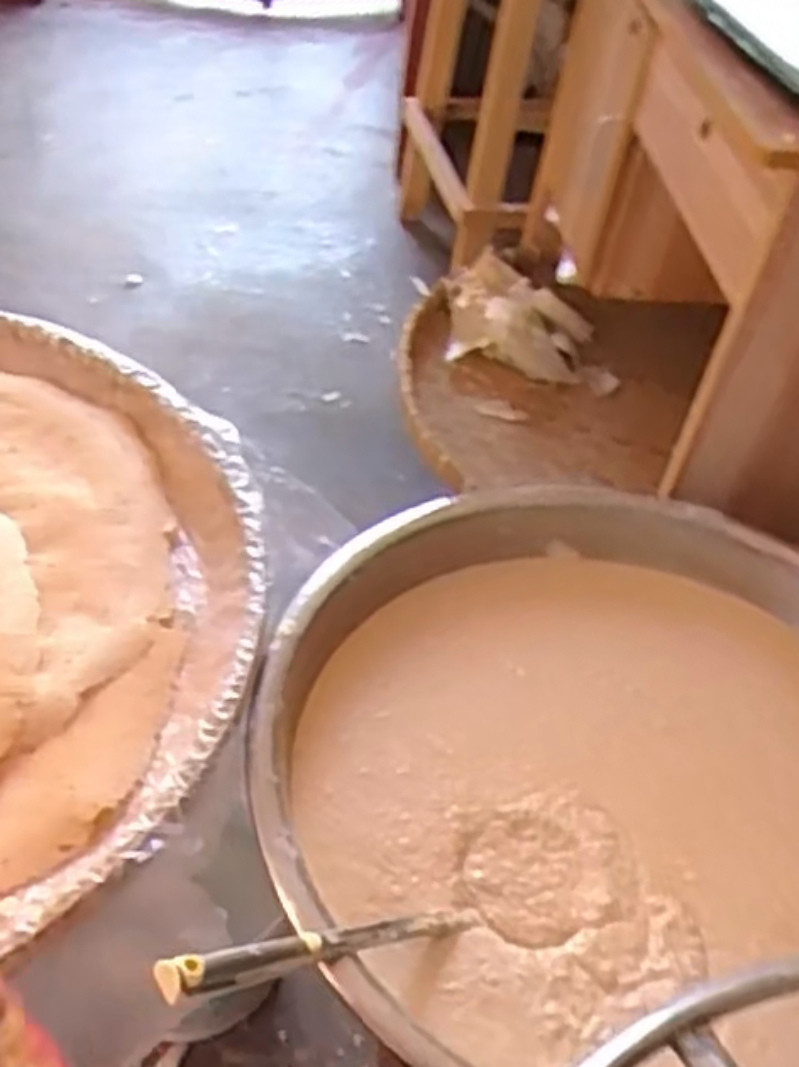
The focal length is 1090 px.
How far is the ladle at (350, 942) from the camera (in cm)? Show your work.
Opposite edges: (161, 995), (547, 822)
Physical span ≈ 29.3 cm
Span in the image = sqrt((547 - 161)^2 + (995 - 822)^2) = 423 px
Depth = focal length * physical span / span in the image = 1090 * 29.3 / 423 = 75.5 cm
